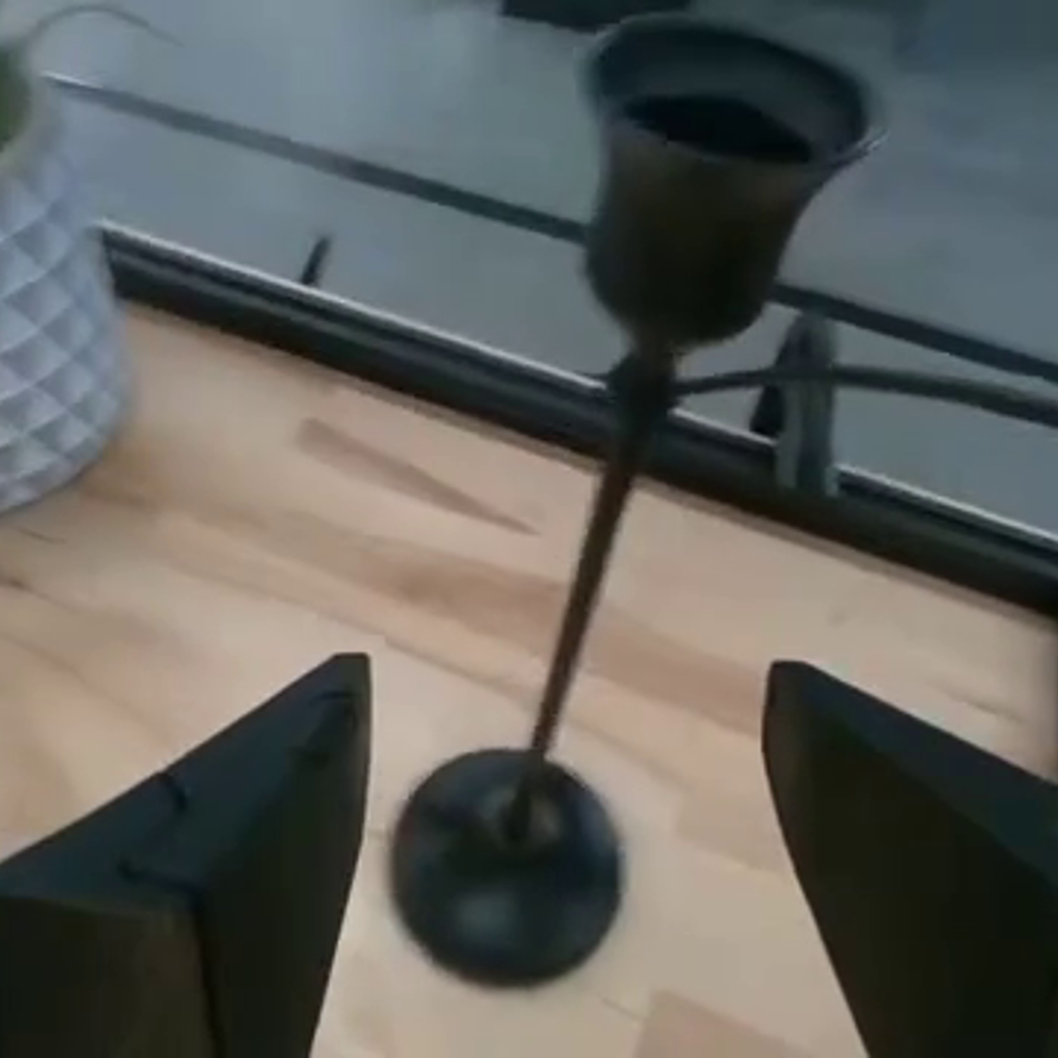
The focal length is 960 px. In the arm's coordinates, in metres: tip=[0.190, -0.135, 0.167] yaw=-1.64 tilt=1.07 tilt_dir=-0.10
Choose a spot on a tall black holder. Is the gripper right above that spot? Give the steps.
Tall black holder: pixel (736, 119)
Spot straight below the gripper: below the image
Error right in the image ≈ 0.014 m
Error up in the image ≈ 0.041 m
Image right, in the arm's axes = (cos(yaw), sin(yaw)) = (cos(-1.64), sin(-1.64)) = (-0.069, -0.998)
Image up, in the arm's axes = (-sin(yaw), cos(yaw)) = (0.998, -0.069)
Move = error right · image right + error up · image up = 0.014 · (-0.069, -0.998) + 0.041 · (0.998, -0.069) = (0.040, -0.017) m
Goal = tip + move = (0.190, -0.135) + (0.040, -0.017) = (0.230, -0.152) m
Distance to move = √(0.040² + (-0.017)²) = 0.043 m
Lined up (within 0.02 m)? 0.043 ≥ 0.02, so no
